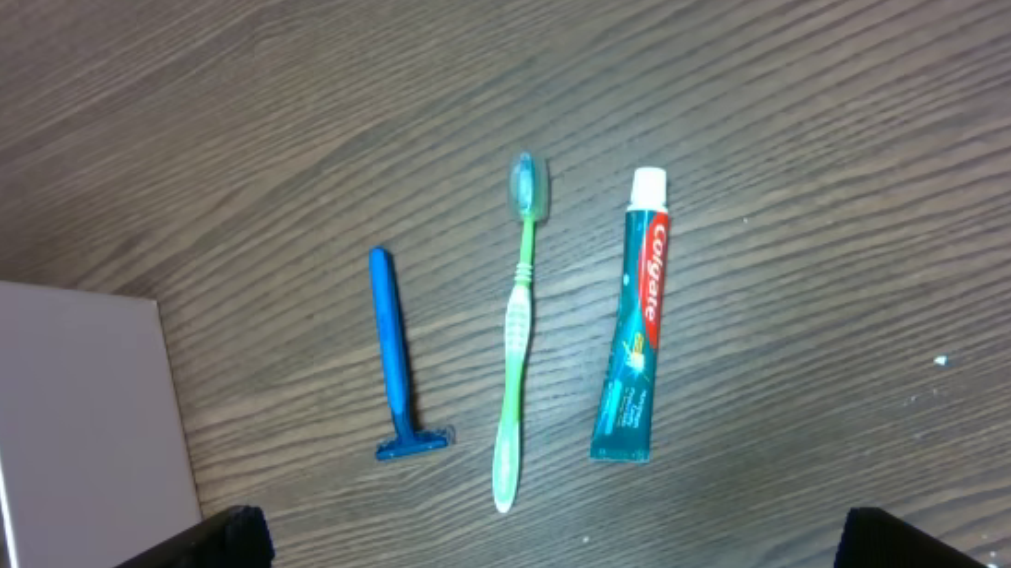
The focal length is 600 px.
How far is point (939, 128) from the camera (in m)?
0.29
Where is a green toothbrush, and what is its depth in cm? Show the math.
Location: (526, 172)
Edge pixels: (510, 508), (530, 153)
Apparent size = √((530 − 510)² + (508 − 153)²) = 356 px
Physical size ≈ 18.5 cm
Depth = focal length × physical size ÷ apparent size = 600 × 18.5 ÷ 356 = 31.2 cm
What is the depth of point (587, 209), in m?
0.32
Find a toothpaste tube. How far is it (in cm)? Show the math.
Location: (620, 434)
Edge pixels: (619, 459), (644, 169)
Apparent size = √((644 − 619)² + (459 − 169)²) = 291 px
Physical size ≈ 14.5 cm
Depth = focal length × physical size ÷ apparent size = 600 × 14.5 ÷ 291 = 29.9 cm
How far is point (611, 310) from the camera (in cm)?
31.5
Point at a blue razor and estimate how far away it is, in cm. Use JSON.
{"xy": [412, 443], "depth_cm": 31.9}
